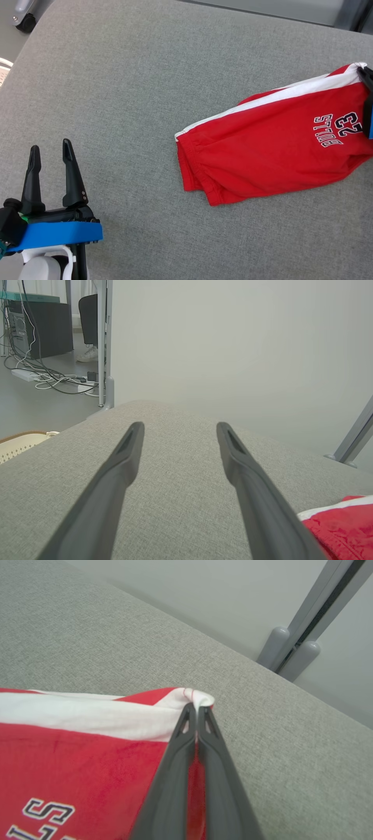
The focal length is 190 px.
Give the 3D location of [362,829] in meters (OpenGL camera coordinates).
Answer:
(0.123, -0.091, -0.120)

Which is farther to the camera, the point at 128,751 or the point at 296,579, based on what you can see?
the point at 296,579

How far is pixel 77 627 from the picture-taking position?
20.2 centimetres

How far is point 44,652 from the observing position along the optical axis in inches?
7.01

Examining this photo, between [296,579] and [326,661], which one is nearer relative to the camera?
[296,579]

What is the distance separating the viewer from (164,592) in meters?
0.547

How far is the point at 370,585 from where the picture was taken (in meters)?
0.268

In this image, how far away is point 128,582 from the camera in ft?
2.020

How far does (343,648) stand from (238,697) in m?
0.342

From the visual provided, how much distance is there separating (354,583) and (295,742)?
0.315 meters

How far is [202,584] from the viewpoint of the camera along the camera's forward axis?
1.487ft

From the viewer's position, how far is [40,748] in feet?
0.402

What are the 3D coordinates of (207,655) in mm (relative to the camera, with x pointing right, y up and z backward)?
(22, 49, -204)

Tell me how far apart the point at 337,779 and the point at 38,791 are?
0.669ft

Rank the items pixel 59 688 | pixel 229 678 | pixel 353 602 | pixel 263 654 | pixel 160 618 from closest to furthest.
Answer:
1. pixel 59 688
2. pixel 229 678
3. pixel 160 618
4. pixel 353 602
5. pixel 263 654

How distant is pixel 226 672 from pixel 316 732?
99mm

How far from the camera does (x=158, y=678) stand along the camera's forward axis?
6.86 inches

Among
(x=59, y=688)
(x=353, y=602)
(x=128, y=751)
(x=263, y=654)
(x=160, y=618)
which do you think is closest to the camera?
(x=128, y=751)

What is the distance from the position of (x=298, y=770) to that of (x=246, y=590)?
0.388 meters

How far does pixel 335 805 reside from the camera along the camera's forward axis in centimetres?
12.8

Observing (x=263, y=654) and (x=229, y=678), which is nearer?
(x=229, y=678)

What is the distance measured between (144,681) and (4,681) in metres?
0.111

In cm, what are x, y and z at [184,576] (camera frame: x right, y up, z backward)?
(-0.6, 30.8, -47.0)
